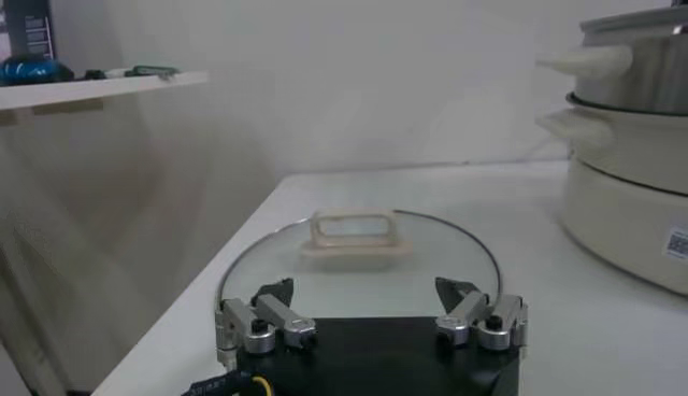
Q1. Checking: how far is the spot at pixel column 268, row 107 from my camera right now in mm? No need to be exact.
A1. I'd say 673 mm.

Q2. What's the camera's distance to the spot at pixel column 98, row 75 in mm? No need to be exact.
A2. Depth: 547 mm.

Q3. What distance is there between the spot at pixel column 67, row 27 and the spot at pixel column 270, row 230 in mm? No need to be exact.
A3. It's about 591 mm.

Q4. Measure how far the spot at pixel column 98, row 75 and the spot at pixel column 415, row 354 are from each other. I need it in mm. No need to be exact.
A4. My estimate is 635 mm.

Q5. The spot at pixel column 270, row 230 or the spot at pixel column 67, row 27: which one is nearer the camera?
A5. The closer one is the spot at pixel column 270, row 230.

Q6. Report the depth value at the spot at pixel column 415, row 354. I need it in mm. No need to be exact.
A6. I'd estimate 145 mm.

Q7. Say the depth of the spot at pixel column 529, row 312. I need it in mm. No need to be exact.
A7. Estimated at 293 mm.

